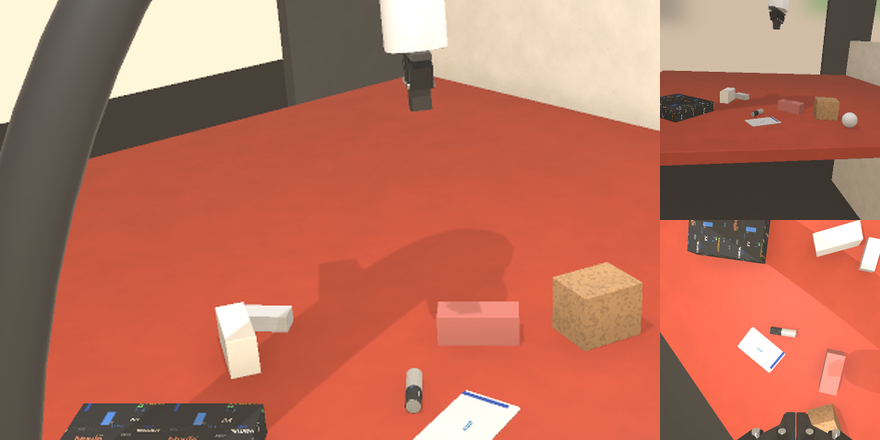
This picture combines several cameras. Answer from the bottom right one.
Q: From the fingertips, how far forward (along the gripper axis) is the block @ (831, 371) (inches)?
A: 8in
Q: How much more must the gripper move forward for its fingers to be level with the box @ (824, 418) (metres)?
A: 0.20m
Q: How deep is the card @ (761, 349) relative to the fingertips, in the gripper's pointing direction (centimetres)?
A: 25cm
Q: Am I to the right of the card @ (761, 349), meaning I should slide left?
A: yes
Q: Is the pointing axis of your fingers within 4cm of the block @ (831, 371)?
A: no
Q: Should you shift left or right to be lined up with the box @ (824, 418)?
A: right
